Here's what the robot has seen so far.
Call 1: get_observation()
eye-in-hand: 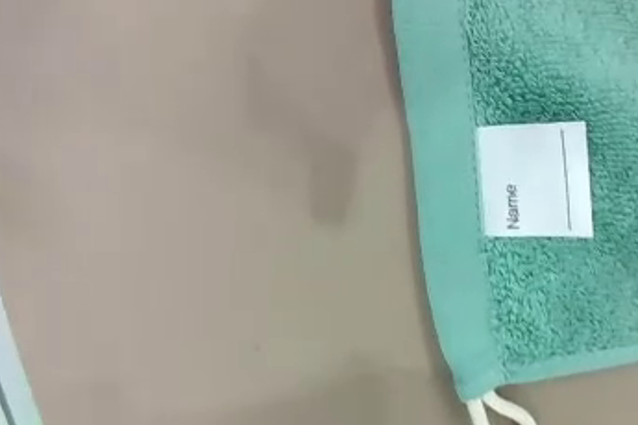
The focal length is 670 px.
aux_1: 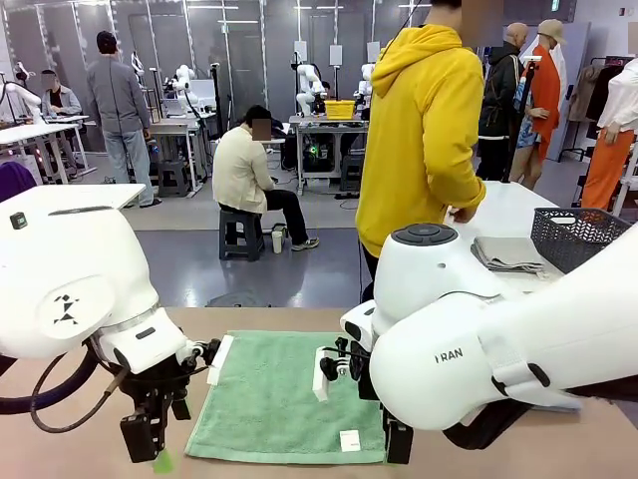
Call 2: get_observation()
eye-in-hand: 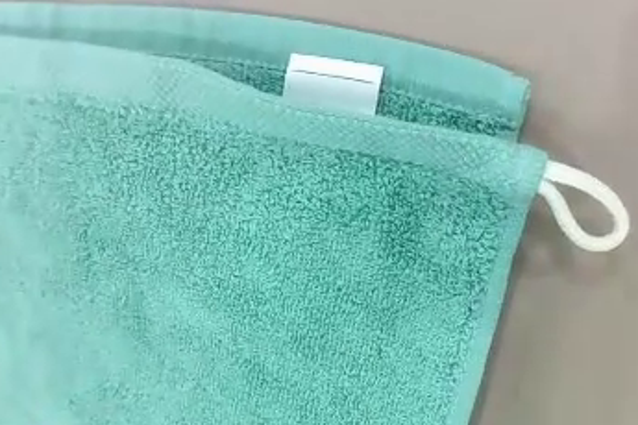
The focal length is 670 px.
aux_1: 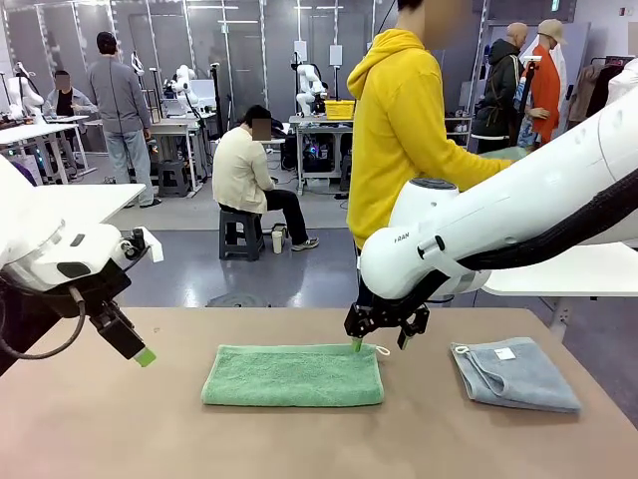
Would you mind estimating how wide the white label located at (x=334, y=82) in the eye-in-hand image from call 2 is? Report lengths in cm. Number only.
1.6
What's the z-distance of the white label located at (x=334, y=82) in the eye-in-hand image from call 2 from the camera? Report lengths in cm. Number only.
20.8
